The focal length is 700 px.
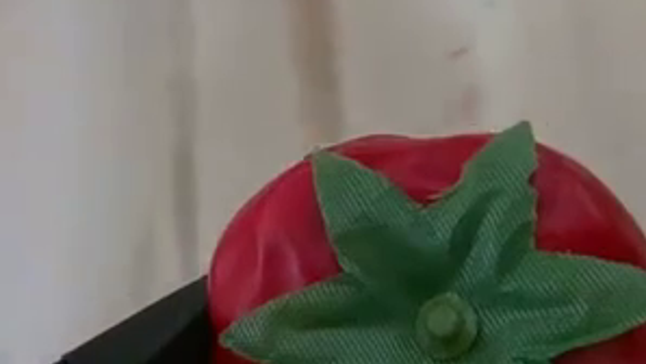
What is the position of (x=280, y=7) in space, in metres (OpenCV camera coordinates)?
(-0.012, -0.051, 0.205)

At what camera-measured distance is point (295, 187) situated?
8.6 centimetres

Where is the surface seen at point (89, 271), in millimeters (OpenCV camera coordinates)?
(-63, 24, 196)

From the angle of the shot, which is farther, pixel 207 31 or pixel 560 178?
pixel 207 31

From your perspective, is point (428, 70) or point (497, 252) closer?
point (497, 252)

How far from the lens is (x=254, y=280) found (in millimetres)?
84

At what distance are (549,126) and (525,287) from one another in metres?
0.117

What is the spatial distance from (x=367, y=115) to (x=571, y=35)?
2.35 inches

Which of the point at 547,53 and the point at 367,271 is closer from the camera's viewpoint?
the point at 367,271

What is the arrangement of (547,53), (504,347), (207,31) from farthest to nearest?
1. (207,31)
2. (547,53)
3. (504,347)

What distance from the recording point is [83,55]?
21.4cm

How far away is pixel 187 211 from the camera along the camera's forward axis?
0.195 meters

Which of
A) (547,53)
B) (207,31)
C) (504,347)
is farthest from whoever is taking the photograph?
(207,31)

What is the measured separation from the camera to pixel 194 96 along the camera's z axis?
0.203 m

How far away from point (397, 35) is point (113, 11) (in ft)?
0.283

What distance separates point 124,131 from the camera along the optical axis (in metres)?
0.205

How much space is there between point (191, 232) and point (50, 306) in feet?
0.141

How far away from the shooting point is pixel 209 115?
20.1 centimetres

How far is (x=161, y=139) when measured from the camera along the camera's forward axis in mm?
202

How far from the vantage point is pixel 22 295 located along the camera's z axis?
19.9cm

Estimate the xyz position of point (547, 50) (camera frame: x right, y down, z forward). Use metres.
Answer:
(0.061, -0.036, 0.187)
